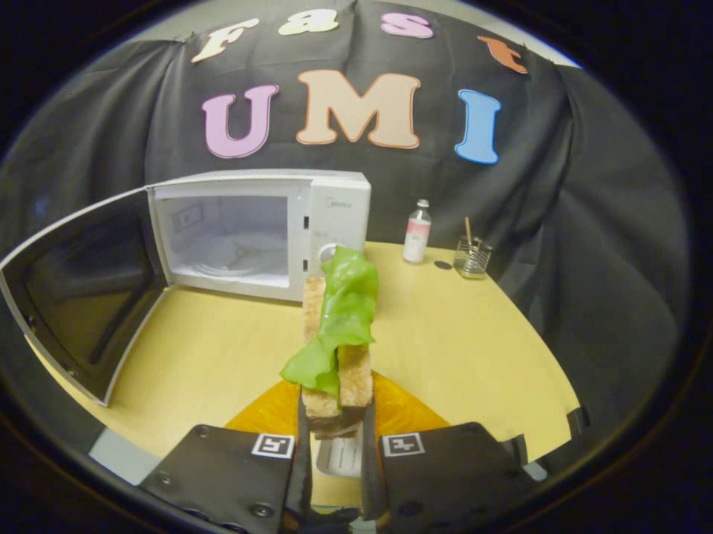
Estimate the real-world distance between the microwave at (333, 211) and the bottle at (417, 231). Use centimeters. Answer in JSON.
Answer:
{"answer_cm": 36.5}
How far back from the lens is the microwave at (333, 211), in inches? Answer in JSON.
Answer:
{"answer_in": 12.5}
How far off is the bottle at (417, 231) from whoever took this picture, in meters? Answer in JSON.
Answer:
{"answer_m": 0.624}
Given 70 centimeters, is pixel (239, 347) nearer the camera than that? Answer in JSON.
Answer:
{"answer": true}
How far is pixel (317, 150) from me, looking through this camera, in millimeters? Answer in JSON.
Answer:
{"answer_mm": 620}
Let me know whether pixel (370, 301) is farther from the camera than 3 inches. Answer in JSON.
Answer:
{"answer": true}
